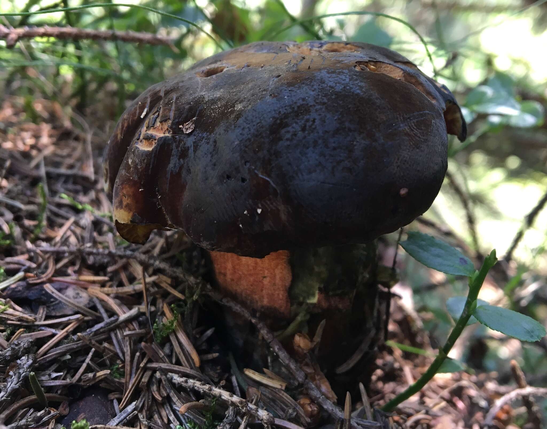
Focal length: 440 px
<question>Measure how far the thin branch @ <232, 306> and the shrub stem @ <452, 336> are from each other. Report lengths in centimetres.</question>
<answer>7.2 cm.</answer>
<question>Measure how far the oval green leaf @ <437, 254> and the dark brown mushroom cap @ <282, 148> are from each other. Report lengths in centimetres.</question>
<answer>6.6 cm.</answer>
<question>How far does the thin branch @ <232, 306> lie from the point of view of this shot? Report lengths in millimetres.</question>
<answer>156 mm.</answer>
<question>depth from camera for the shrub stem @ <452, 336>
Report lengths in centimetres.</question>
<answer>13.6 cm.</answer>
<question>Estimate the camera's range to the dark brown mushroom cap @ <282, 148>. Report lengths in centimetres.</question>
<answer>11.5 cm.</answer>
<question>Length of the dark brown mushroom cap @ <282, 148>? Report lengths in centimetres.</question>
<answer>9.9 cm.</answer>
